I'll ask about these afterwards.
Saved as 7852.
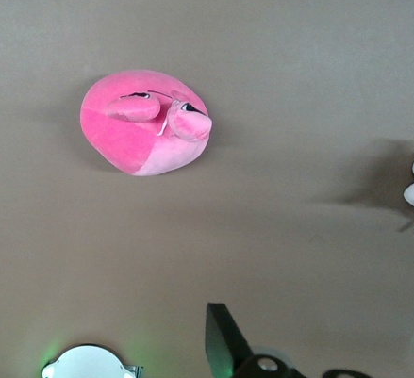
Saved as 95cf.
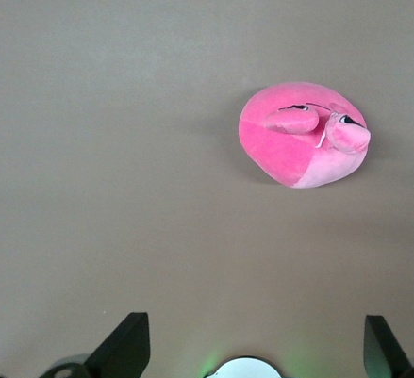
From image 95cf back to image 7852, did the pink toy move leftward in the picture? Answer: yes
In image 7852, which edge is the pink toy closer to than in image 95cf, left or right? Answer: left
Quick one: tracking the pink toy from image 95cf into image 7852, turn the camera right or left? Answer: left
